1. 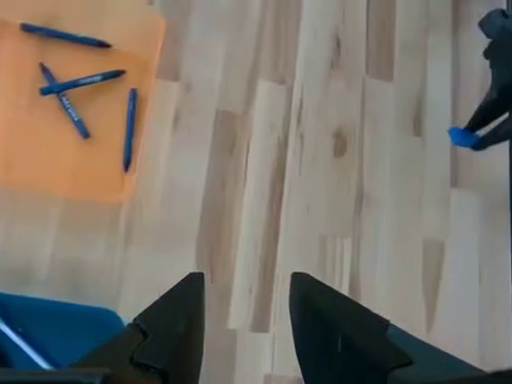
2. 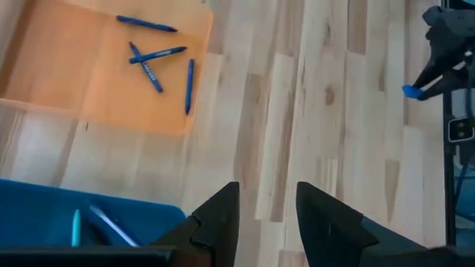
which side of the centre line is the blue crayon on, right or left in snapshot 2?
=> left
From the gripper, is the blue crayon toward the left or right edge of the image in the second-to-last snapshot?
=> left
